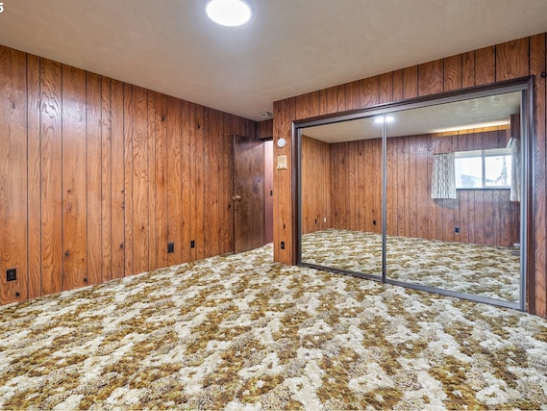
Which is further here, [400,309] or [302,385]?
[400,309]

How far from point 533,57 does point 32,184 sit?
4.78 meters

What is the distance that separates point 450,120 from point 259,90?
374cm

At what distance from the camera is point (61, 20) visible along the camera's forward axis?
209 cm

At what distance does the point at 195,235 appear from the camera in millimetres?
4202

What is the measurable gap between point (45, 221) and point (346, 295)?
3203mm

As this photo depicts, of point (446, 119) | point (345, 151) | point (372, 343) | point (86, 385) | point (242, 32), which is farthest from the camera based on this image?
point (345, 151)

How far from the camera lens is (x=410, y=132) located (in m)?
5.94

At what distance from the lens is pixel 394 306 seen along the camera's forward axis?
253 cm

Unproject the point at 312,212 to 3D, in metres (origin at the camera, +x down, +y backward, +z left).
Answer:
(0.17, -6.82, -0.99)

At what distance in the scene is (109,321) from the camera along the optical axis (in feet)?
7.15

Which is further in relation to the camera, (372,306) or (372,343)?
(372,306)

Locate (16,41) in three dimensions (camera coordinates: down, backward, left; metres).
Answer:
(-1.48, -2.37, 2.32)

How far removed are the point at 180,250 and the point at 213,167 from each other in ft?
4.76

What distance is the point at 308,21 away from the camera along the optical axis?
7.07 feet

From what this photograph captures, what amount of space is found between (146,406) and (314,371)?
91cm

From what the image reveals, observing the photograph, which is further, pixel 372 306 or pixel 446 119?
pixel 446 119

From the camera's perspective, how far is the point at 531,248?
2384mm

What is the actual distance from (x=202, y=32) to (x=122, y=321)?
250 cm

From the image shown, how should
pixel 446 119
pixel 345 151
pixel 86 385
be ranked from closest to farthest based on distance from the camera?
pixel 86 385 → pixel 446 119 → pixel 345 151

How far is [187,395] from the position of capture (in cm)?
139

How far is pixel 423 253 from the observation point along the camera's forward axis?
4.68m

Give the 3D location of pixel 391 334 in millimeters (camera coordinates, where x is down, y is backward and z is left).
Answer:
(957, -2020, -876)
